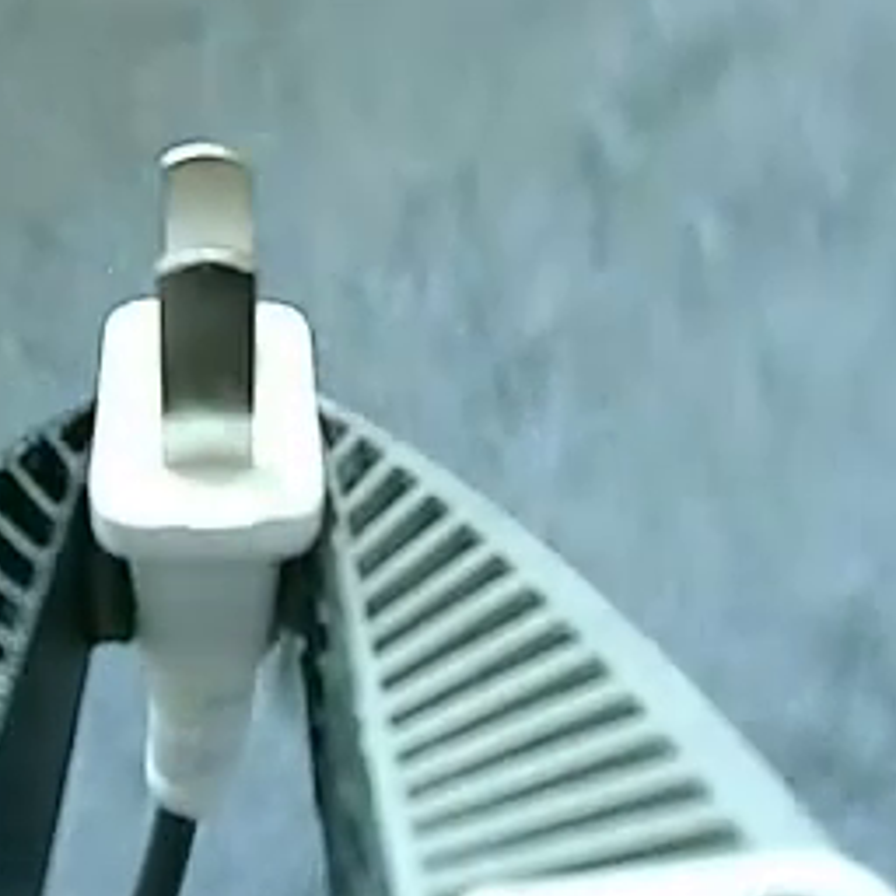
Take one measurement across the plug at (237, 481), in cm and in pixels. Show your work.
Physical span ≈ 1.7 cm
Edges: (89, 481), (323, 481)
Span in the image = 323 - 89 = 234 px
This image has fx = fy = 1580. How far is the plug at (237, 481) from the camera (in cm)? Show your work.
Depth = focal length * physical span / span in the image = 1580 * 1.7 / 234 = 11.5 cm
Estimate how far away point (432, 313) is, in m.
0.237
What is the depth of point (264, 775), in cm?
21.9
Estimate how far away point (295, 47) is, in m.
0.283
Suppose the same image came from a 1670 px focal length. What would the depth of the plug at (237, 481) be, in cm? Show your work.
Depth = focal length * physical span / span in the image = 1670 * 1.7 / 234 = 12.1 cm
